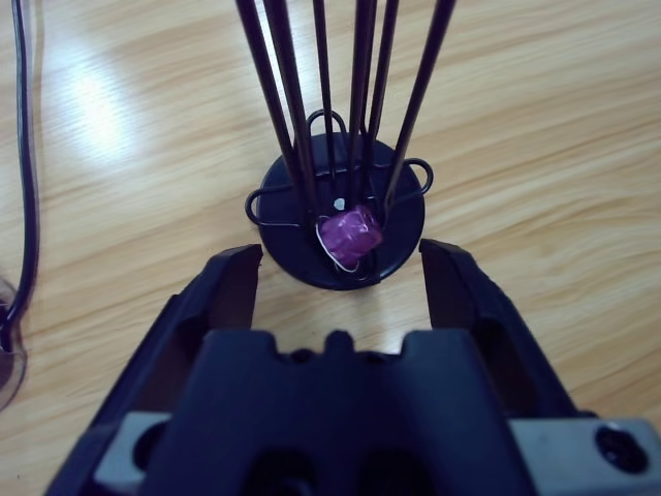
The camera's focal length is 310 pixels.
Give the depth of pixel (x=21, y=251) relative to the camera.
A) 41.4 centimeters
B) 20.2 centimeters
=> B
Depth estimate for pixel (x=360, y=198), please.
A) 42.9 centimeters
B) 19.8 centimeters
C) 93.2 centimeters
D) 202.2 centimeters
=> B
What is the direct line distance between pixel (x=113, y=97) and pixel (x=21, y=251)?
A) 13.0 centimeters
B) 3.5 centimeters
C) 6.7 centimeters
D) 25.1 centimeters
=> A
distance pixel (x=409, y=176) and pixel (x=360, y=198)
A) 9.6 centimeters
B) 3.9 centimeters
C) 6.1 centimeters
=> B
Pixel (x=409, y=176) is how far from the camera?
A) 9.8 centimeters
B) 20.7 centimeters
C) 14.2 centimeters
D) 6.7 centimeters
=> B
